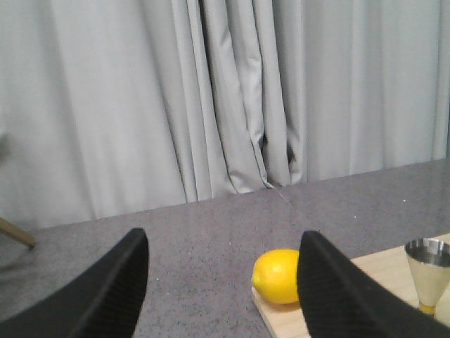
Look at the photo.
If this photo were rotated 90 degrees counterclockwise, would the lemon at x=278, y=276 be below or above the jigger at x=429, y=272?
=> below
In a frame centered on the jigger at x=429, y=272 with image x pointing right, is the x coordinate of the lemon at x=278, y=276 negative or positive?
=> negative
